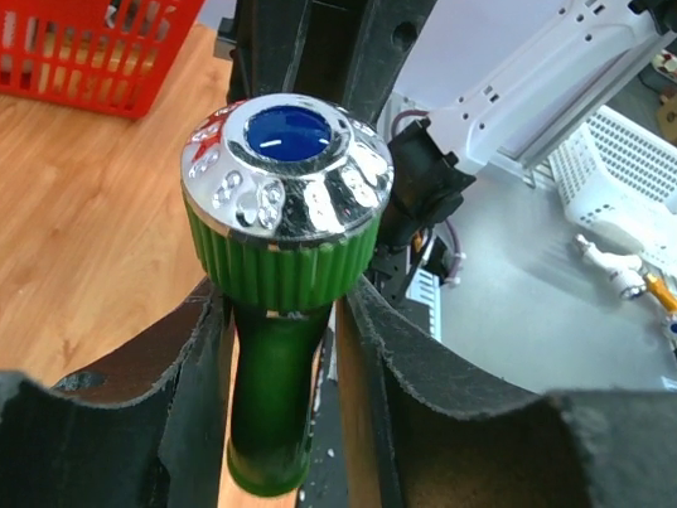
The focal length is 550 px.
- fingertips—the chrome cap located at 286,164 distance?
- Close to 57 millimeters.
